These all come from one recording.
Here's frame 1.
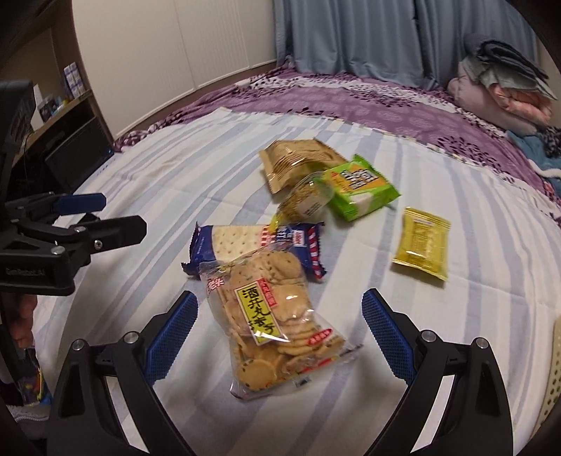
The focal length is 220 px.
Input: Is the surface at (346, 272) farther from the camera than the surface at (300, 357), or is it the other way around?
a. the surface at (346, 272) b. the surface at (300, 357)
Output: a
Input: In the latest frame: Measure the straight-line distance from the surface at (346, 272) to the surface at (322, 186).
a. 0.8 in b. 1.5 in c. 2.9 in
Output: c
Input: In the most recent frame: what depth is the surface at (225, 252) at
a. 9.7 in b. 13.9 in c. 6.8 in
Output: c
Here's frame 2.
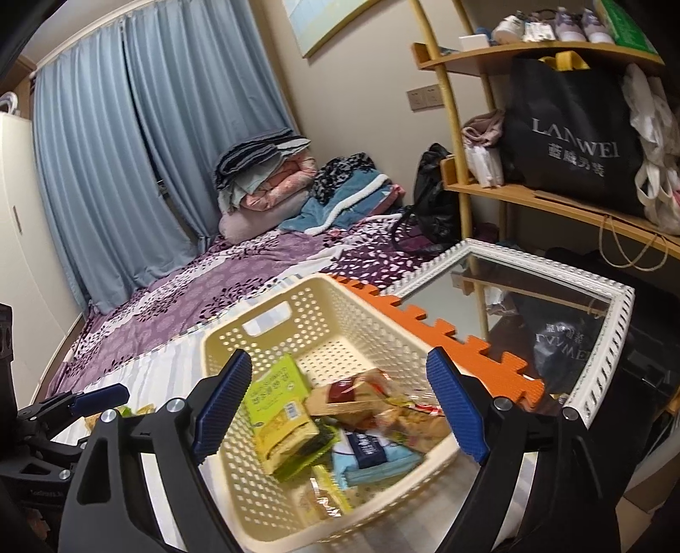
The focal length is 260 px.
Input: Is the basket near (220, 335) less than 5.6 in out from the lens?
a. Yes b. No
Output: b
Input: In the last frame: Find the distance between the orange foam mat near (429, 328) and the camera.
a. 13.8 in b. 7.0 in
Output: a
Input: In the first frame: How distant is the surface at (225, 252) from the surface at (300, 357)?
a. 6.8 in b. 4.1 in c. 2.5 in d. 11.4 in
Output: b
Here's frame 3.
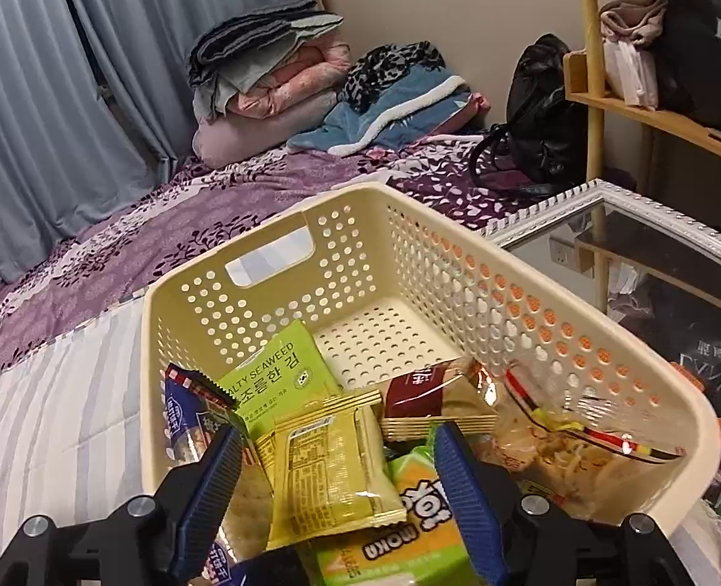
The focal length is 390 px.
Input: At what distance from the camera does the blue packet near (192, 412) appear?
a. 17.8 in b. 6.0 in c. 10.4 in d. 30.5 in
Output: b
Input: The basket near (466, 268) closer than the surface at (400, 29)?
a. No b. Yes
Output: b
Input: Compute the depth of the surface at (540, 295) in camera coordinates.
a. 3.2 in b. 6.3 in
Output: b
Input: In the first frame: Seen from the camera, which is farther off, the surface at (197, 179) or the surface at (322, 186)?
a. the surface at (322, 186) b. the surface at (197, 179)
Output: b
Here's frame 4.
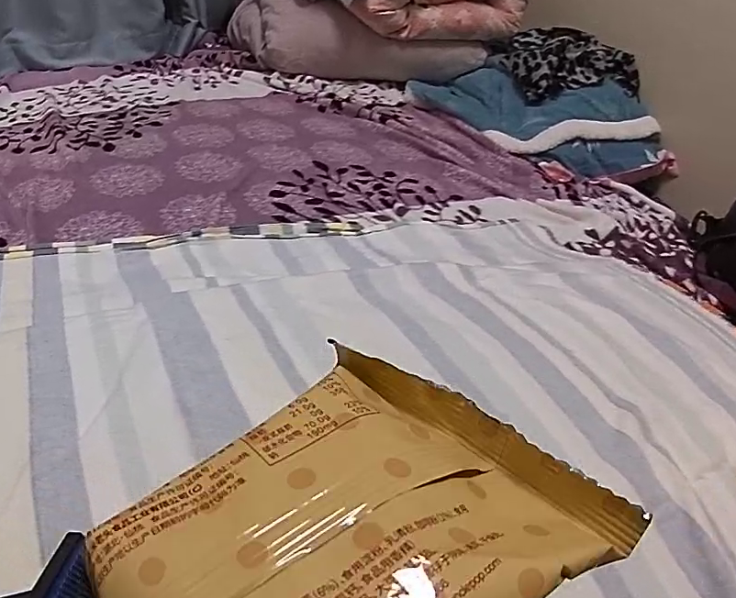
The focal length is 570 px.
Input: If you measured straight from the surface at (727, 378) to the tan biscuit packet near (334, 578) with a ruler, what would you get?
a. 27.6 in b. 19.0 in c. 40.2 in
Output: b
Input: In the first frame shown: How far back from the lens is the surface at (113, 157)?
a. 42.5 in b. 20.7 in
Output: b
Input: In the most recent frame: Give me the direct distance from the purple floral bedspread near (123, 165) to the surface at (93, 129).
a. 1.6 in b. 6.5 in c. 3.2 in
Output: b
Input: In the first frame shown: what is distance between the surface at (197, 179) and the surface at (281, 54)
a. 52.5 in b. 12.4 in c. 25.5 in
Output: a
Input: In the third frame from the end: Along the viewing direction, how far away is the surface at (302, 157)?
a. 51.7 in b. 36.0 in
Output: a
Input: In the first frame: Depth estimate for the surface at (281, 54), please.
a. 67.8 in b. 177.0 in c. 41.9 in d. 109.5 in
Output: c
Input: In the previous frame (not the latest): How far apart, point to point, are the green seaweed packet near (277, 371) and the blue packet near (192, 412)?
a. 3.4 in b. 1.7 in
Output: a
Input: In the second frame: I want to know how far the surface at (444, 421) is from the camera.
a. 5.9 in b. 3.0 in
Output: a
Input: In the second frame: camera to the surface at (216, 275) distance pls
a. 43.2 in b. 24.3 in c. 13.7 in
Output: a
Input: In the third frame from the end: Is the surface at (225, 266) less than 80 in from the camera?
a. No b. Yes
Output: b
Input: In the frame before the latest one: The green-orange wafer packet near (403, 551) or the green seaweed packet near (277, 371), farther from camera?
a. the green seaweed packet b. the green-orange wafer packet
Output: a
